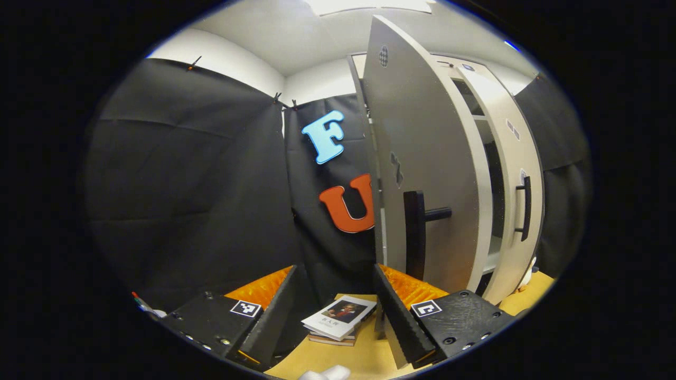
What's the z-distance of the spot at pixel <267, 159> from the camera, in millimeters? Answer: It's 844 millimeters away.
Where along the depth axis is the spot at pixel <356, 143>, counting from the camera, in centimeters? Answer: 91.8 centimeters or so.
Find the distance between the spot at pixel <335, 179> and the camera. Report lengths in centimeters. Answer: That's 95.6 centimeters.
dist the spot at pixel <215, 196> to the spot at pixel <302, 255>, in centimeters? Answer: Estimated: 68.2 centimeters.
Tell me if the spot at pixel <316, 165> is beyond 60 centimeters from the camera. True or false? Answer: true
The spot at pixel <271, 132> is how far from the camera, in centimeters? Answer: Roughly 87.5 centimeters from the viewpoint.
